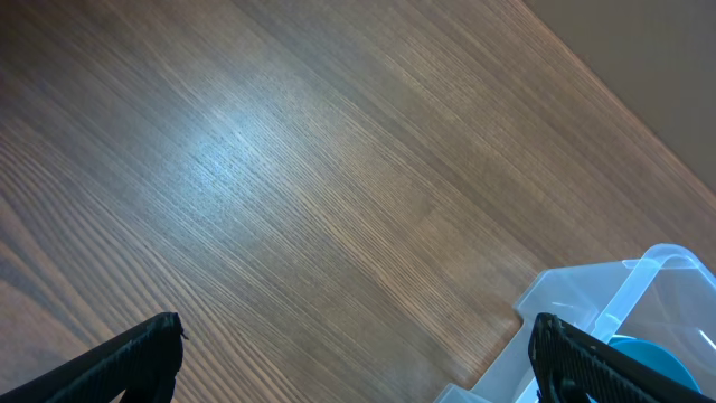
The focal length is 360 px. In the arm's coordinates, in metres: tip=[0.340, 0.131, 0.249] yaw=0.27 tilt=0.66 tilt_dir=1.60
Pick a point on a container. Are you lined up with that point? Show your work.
Container: at (660, 300)
Going straight down, the gripper lands at: (307, 285)
Offset right in the picture ≈ 0.302 m
Offset up in the picture ≈ -0.010 m
Picture right, in the arm's axes = (cos(yaw), sin(yaw)) = (cos(0.27), sin(0.27)) = (0.964, 0.267)
Picture up, in the arm's axes = (-sin(yaw), cos(yaw)) = (-0.267, 0.964)
Move = offset right × picture right + offset up × picture up = 0.302 × (0.964, 0.267) + (-0.010) × (-0.267, 0.964) = (0.294, 0.071) m
Target = tip + move = (0.340, 0.131) + (0.294, 0.071) = (0.634, 0.202) m
Length of the move = √(0.294² + 0.071²) = 0.302 m
Lined up (within 0.02 m)? 0.302 ≥ 0.02, so no
